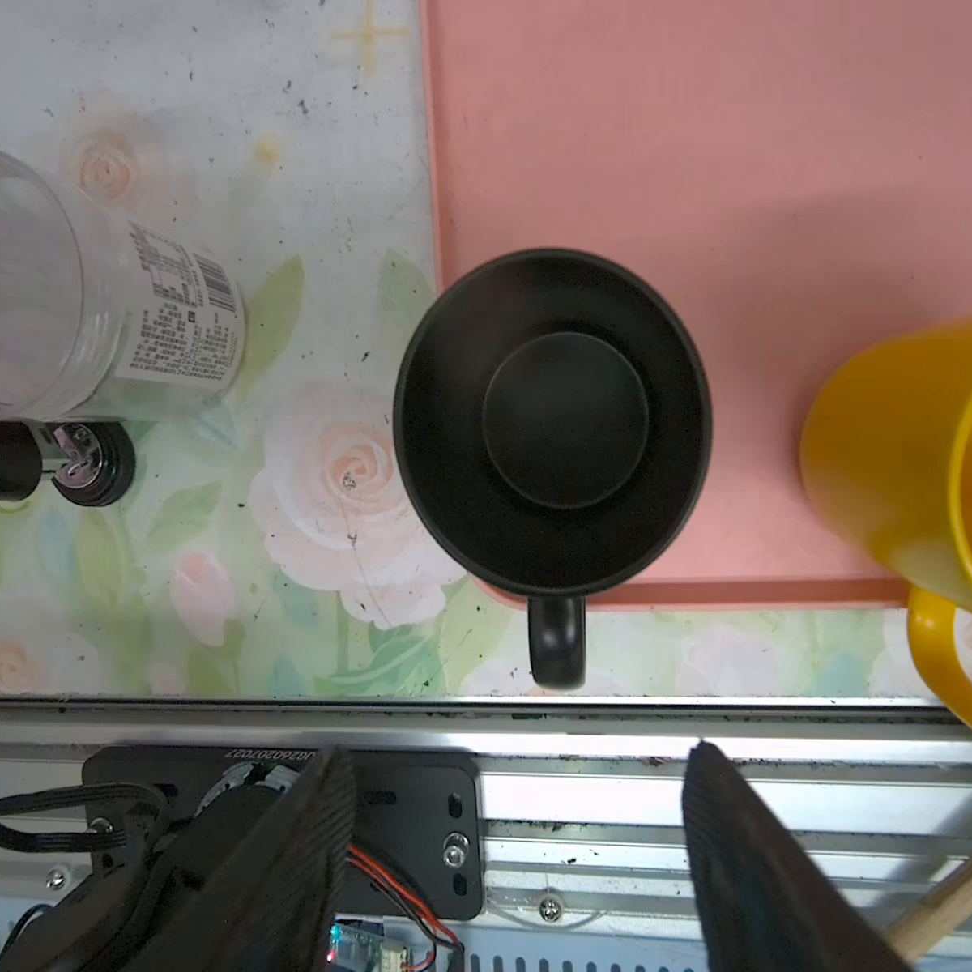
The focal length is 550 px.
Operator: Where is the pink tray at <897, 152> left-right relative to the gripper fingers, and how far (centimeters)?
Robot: 14.4 centimeters to the right to line up with the pink tray at <897, 152>.
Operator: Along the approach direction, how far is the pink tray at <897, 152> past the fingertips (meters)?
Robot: 0.175 meters along the approach axis.
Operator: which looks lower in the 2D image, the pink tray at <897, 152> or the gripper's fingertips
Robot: The gripper's fingertips are lower in the 2D image.
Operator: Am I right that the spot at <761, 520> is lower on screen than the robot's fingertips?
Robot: No.
